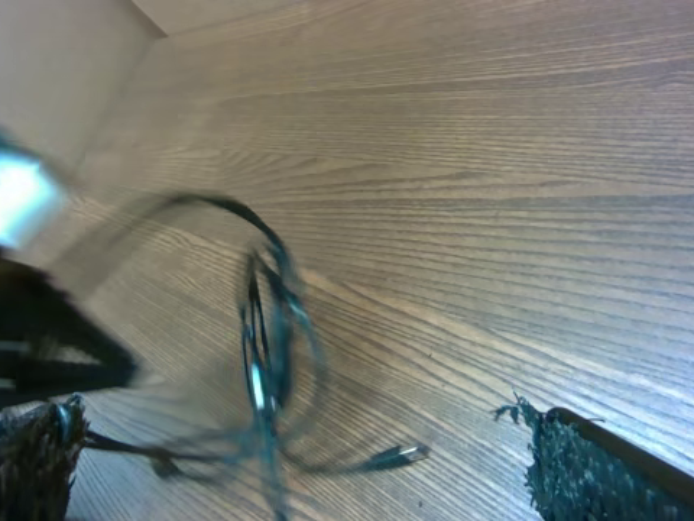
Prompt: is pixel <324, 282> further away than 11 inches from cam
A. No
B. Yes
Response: B

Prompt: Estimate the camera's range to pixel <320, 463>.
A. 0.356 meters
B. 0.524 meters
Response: A

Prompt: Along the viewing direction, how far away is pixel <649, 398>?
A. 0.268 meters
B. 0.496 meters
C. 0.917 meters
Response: A

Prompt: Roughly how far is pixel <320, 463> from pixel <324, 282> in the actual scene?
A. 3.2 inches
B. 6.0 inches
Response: B

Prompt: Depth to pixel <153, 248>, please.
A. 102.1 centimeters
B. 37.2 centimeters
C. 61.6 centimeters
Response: C

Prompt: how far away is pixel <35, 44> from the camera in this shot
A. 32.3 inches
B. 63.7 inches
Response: A

